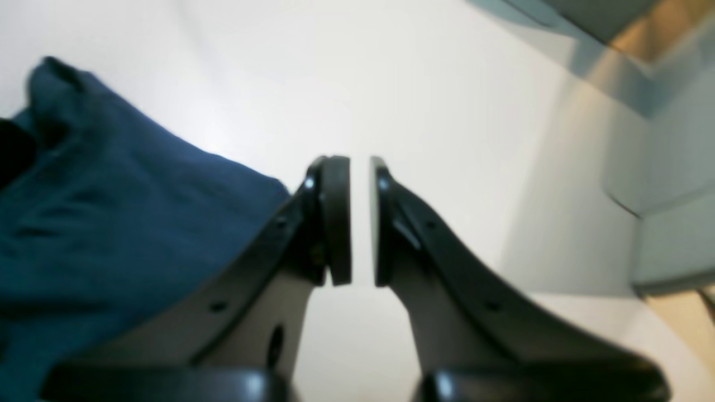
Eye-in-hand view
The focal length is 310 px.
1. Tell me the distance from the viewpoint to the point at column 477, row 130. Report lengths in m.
0.35 m
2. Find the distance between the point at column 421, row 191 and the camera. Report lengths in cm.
30 cm
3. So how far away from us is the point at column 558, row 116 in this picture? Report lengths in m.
0.41 m
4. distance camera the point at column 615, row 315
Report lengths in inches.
12 in
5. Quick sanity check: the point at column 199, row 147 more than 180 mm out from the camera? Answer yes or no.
yes
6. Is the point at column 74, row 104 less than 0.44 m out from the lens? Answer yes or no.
yes
